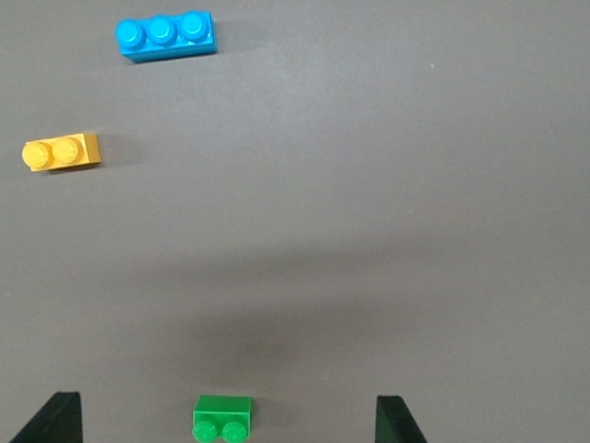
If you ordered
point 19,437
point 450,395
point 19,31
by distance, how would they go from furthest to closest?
point 450,395 → point 19,31 → point 19,437

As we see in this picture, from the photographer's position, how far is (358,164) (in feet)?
1.790

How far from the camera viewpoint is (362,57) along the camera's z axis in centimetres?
53.0

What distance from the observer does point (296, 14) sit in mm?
521

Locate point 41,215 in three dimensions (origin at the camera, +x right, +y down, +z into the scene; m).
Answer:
(-0.284, -0.007, 0.540)

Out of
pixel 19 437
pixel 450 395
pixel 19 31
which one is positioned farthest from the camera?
pixel 450 395

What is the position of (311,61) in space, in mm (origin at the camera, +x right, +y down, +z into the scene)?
(16, -170, 528)

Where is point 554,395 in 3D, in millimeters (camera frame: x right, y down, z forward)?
(297, 200, 592)

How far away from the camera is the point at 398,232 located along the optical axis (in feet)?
1.831

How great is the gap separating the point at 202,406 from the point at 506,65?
1.626 feet

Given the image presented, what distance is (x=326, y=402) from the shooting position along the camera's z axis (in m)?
0.583

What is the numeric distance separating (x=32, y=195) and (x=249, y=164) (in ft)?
0.802

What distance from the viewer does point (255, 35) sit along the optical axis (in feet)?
1.714

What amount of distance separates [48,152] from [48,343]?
22.7cm

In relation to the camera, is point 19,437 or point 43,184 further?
point 43,184

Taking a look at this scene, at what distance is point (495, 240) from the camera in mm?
563

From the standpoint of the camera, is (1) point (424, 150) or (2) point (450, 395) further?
(2) point (450, 395)

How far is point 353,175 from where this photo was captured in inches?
21.54

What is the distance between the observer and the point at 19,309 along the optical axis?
0.554 metres

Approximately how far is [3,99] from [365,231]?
42.1cm

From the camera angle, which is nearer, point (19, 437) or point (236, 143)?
point (19, 437)

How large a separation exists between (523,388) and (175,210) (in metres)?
0.445

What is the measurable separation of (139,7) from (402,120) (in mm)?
304
